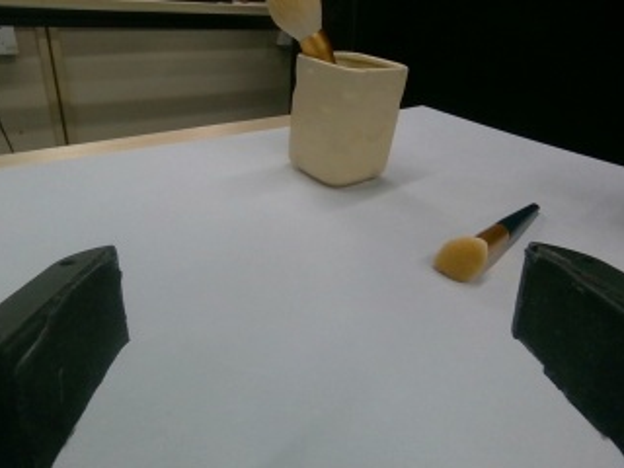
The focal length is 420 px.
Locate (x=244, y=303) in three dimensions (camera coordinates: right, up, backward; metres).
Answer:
(-0.040, -0.041, -0.248)

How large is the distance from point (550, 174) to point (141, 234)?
1.496 ft

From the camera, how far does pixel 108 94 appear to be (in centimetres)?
138.3

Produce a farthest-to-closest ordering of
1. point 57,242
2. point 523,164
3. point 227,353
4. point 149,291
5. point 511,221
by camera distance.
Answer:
1. point 523,164
2. point 511,221
3. point 57,242
4. point 149,291
5. point 227,353

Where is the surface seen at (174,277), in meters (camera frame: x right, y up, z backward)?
(-0.086, -0.027, -0.259)

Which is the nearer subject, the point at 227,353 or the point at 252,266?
the point at 227,353

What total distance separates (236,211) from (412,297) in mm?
154

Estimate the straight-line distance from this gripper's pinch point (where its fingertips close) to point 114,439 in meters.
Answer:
0.123

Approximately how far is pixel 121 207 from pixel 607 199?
1.563 ft

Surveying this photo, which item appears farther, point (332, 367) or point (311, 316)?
point (311, 316)

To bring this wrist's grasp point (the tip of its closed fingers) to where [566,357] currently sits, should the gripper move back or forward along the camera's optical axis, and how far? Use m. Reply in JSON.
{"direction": "back", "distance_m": 0.030}

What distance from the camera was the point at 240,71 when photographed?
1.703 meters

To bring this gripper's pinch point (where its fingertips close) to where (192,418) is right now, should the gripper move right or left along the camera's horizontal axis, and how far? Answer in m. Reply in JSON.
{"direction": "left", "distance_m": 0.052}

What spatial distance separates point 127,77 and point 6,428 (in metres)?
1.572

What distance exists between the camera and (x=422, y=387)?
21.3 centimetres

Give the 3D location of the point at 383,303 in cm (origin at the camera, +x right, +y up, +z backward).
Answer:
(4.3, -4.3, -26.6)

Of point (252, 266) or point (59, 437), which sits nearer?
point (59, 437)

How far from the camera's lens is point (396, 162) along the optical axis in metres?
0.486

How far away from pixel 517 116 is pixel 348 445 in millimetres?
872

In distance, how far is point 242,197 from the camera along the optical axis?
36.4cm

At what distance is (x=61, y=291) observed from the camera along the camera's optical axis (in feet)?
0.227

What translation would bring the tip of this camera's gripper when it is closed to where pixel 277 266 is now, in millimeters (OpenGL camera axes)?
(-24, -14, -171)

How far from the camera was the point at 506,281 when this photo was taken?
1.005 feet

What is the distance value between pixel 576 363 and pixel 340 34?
1.412 metres

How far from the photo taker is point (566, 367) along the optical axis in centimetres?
8.4

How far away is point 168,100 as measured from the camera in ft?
5.057

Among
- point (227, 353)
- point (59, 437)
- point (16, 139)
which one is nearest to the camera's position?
point (59, 437)
